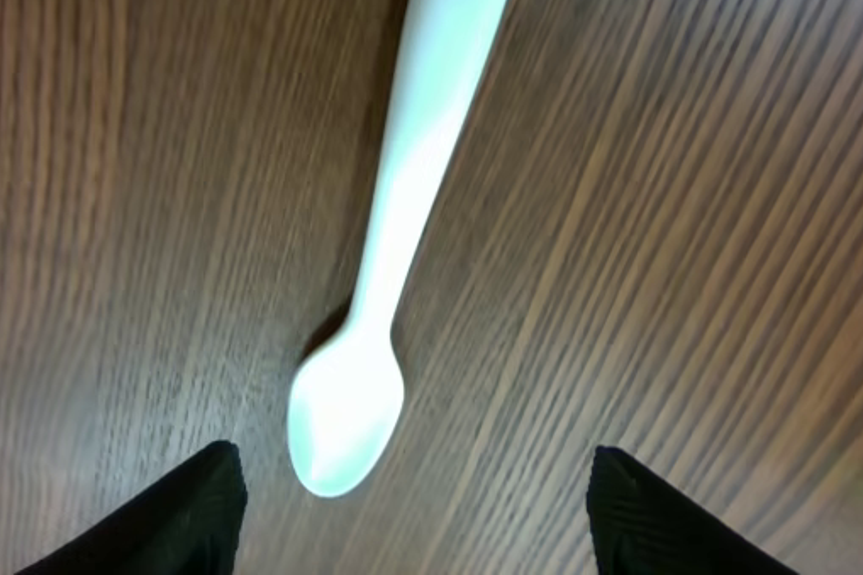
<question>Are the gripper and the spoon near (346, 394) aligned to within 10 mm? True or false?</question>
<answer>false</answer>
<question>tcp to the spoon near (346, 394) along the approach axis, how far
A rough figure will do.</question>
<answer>about 0.06 m</answer>
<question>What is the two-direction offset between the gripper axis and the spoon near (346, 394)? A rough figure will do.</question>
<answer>left 0.02 m / down 0.03 m</answer>
